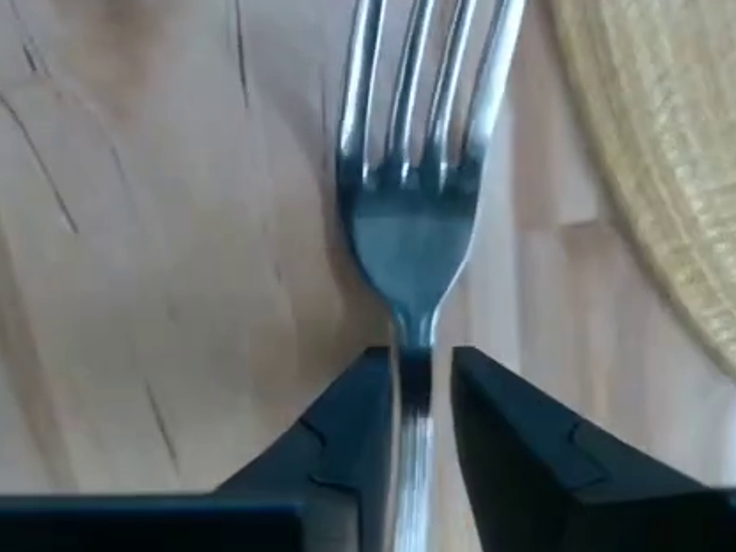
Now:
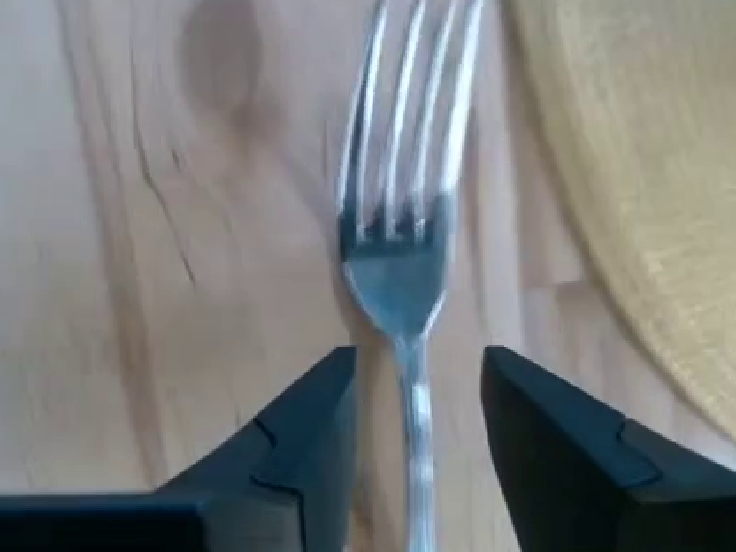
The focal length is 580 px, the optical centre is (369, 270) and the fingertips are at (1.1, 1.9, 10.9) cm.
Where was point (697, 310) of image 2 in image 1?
out of view
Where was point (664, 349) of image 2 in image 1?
[699, 306]
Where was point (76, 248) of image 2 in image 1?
out of view
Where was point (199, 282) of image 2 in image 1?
[80, 225]
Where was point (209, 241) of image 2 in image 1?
[90, 173]
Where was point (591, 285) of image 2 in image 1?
[610, 225]
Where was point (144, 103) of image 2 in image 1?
out of view
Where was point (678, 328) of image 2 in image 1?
[720, 279]
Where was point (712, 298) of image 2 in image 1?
out of view
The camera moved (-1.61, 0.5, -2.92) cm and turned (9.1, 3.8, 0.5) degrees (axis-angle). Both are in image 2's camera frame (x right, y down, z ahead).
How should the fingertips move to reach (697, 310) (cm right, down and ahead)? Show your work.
In image 1: out of view, so can't triangulate
Depth ≈ 15.2 cm
Right of the camera = (x - centre x) * depth / focal length = (697 - 369) * 15.2 / 580 = 8.6 cm
Down from the camera = (y - centre y) * depth / focal length = (310 - 270) * 15.2 / 580 = 1.0 cm
From the fingertips = (right, down, depth) - fingertips = (8.6, 1.0, 15.2) - (1.1, 1.9, 10.9) = (7.5, -0.9, 4.3) cm
Would the fingertips close on that exact spot? no
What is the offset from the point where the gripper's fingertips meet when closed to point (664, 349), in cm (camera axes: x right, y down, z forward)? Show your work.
In image 1: (699, 306)
Lens distortion: small
With the camera's turn undone = (699, 306) rotated by (-9.1, -3.8, -0.5) degrees = (657, 395)
Shift in y = 395 - 349 = 46 px
Pixels from centre = 395 - 270 = 125 px
Depth = (focal length * move down - pixels from centre * move ahead) / shift = (580 * 0.5 - 125 * (-2.92)) / 46 = (290 - (-365)) / 46 = 655 / 46 = 14.2 cm
Right of the camera = (x - centre x) * depth / focal length = (664 - 369) * 14.2 / 580 = 7.2 cm
Down from the camera = (y - centre y) * depth / focal length = (349 - 270) * 14.2 / 580 = 1.9 cm
From the fingertips = (right, down, depth) - fingertips = (7.2, 1.9, 14.2) - (1.1, 1.9, 10.9) = (6.1, 0.0, 3.3) cm
Would the fingertips close on that exact spot? no
